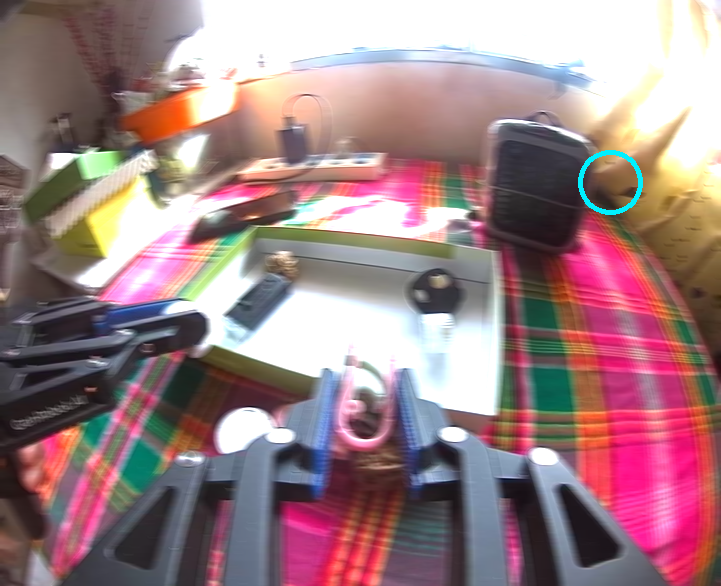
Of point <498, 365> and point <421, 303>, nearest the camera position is point <498, 365>.
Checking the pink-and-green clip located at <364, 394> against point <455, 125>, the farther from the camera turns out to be point <455, 125>.
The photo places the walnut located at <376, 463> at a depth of 5.3 inches.
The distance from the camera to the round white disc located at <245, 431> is 5.6 inches.
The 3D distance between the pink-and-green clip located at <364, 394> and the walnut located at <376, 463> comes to 1.9 inches.
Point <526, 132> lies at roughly 8.7 inches from the camera.
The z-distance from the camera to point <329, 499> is 5.5 inches.
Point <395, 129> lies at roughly 20.7 inches from the camera.
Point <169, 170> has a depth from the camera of 20.8 inches.
